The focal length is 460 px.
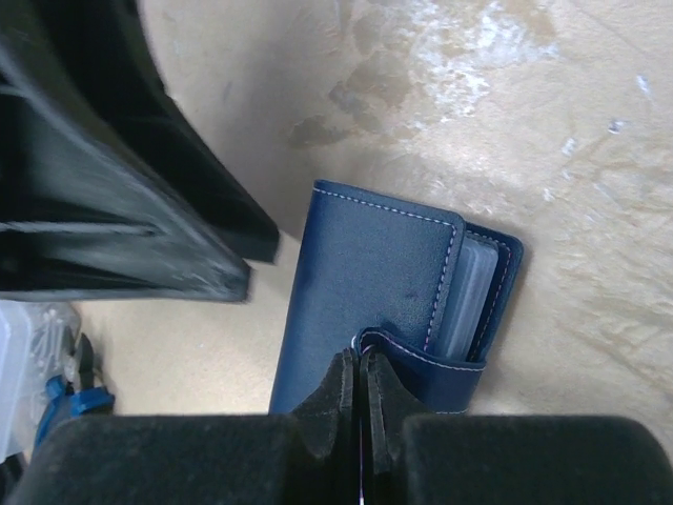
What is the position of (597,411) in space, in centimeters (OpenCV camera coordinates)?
(8.3, 5.0, 13.7)

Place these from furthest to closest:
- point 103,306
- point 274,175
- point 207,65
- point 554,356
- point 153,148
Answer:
1. point 103,306
2. point 207,65
3. point 274,175
4. point 153,148
5. point 554,356

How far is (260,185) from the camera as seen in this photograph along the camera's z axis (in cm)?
22.7

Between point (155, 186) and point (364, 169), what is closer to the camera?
point (155, 186)

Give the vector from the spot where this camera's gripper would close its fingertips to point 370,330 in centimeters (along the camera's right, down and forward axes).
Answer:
(0.3, -1.2, 0.6)

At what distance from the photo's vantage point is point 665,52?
12.4cm

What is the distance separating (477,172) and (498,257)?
0.033m

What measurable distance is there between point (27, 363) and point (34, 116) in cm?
25.6

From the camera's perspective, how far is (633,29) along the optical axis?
129mm

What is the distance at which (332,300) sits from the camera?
0.544 ft

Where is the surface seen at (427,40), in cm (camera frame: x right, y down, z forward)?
(3.4, -8.0, 17.0)

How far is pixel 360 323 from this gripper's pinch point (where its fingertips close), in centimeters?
1.9

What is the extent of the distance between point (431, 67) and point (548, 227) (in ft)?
0.242

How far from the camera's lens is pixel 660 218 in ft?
0.413

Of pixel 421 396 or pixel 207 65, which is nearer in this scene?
pixel 421 396

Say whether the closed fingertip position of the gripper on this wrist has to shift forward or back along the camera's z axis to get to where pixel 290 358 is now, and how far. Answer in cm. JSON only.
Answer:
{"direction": "forward", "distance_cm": 3.6}

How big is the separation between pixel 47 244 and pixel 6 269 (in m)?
0.013

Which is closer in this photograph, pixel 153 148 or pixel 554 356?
pixel 554 356

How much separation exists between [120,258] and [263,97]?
4.26 inches

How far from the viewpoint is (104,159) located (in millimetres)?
141

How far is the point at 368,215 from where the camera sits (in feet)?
0.506

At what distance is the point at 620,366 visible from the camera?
133 millimetres

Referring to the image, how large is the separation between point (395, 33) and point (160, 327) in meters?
0.212

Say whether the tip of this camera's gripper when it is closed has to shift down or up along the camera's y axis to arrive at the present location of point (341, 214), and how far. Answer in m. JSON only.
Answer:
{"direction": "up", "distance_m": 0.051}

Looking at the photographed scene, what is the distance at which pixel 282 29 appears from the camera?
0.707 feet

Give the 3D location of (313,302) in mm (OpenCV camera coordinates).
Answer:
(-8, 19, 172)

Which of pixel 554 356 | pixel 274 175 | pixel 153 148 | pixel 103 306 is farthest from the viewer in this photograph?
pixel 103 306
